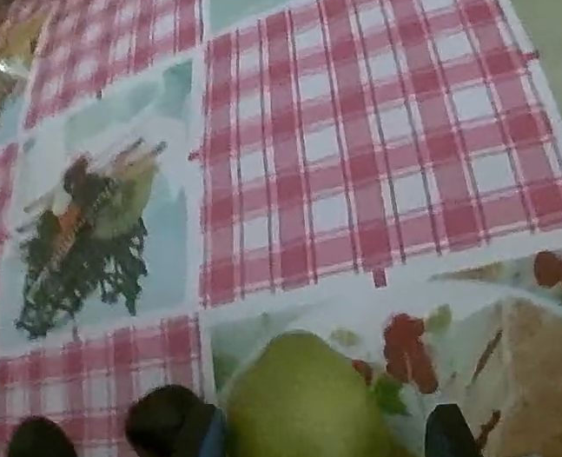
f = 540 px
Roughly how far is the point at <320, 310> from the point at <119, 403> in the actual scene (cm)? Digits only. 8.1
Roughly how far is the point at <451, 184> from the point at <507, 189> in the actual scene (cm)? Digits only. 1.7
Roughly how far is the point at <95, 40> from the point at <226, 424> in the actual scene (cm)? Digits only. 23.5
